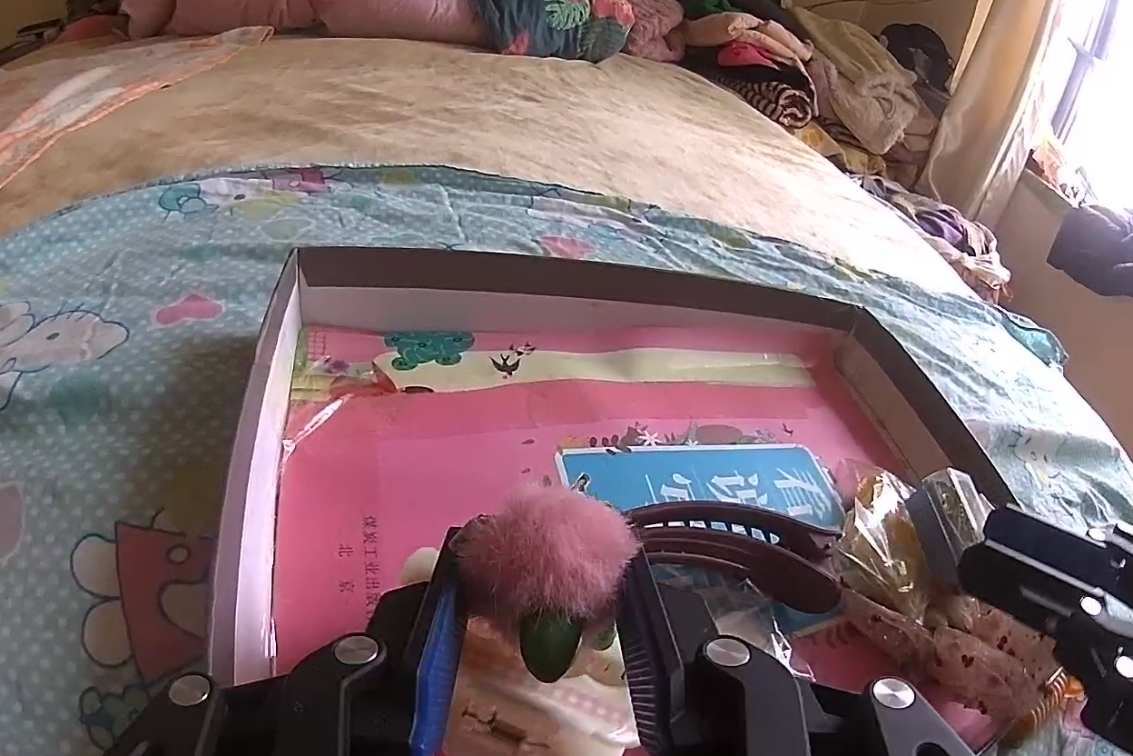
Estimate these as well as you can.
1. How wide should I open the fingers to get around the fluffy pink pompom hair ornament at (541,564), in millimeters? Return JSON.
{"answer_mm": 32}
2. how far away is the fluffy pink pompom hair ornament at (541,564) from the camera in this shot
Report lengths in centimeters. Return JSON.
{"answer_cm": 9.7}
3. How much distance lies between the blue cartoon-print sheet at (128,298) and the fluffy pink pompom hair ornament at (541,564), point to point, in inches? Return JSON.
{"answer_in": 9.2}
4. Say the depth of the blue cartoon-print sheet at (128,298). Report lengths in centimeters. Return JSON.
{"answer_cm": 20.6}
